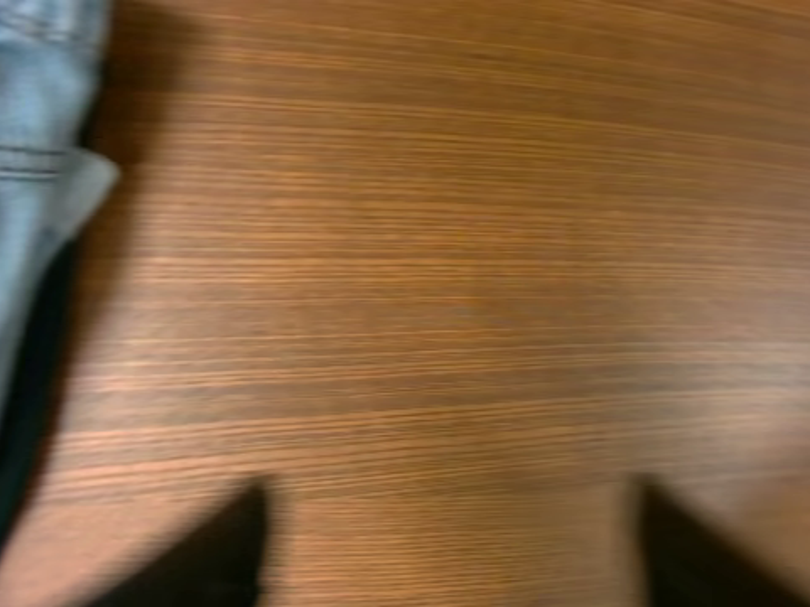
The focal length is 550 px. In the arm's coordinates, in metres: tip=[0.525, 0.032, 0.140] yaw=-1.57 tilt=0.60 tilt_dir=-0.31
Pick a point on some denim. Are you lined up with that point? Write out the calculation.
Denim: pixel (12, 188)
Where the gripper would land if lowered vertically: (384, 418)
Error right in the image: about -0.126 m
Error up in the image: about 0.078 m
Image right, in the arm's axes = (cos(yaw), sin(yaw)) = (cos(-1.57), sin(-1.57)) = (0.001, -1.000)
Image up, in the arm's axes = (-sin(yaw), cos(yaw)) = (1.000, 0.001)
Move = error right * image right + error up * image up = -0.126 * (0.001, -1.000) + 0.078 * (1.000, 0.001) = (0.078, 0.126) m
Target = tip + move = (0.525, 0.032) + (0.078, 0.126) = (0.603, 0.158) m
Distance to move = sqrt(0.078^2 + 0.126^2) = 0.148 m
Lined up (within 0.02 m)? 0.148 >= 0.02, so no
